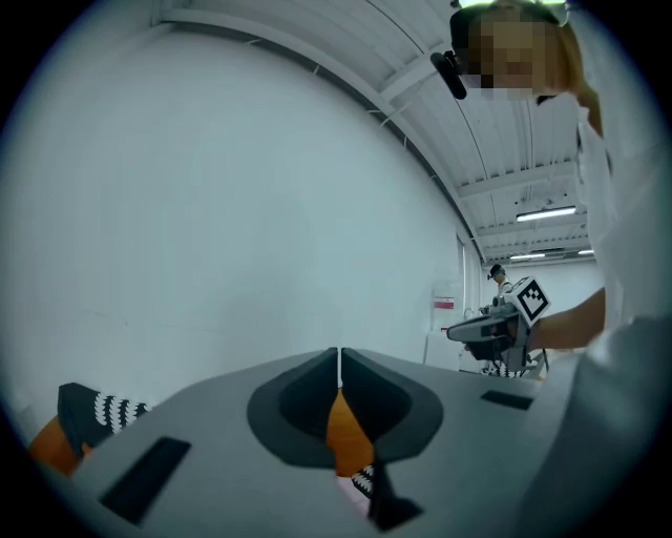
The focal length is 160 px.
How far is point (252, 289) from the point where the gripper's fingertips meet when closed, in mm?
511

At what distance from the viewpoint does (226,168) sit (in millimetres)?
473

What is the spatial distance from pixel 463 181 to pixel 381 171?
1.902m

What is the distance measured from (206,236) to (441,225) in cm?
227.0

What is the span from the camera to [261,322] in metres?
0.529

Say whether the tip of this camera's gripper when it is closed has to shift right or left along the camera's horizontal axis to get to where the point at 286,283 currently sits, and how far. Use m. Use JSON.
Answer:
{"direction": "left", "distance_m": 0.202}

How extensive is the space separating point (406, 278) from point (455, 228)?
2.004m

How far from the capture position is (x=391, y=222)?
41.55 inches

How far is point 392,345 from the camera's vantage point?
956 mm

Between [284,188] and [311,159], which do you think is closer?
[284,188]

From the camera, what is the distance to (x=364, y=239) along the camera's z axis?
0.878 m

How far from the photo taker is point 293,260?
0.624 meters

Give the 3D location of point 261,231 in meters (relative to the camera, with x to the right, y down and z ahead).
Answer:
(-0.279, -0.145, 0.556)

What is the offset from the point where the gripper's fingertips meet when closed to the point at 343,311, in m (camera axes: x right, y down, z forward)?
(0.031, 0.148, 0.640)

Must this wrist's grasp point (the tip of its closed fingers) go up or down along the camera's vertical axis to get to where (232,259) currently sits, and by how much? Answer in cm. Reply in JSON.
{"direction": "up", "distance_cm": 9.1}

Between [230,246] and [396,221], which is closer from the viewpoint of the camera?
[230,246]

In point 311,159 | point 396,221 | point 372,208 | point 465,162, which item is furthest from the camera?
point 465,162

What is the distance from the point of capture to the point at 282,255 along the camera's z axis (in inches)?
23.58

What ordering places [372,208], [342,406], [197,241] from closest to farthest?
[197,241], [342,406], [372,208]

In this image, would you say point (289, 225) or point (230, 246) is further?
point (289, 225)

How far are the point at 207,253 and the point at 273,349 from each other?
41.5cm

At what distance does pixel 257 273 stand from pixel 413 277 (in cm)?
109.7

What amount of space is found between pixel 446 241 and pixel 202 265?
94.69 inches

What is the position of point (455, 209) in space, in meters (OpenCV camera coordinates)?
(2.179, -1.105, 2.378)

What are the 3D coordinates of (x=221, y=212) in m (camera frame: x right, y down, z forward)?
(-0.403, -0.202, 0.467)

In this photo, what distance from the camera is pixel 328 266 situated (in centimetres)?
71.9

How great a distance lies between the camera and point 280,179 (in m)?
0.611
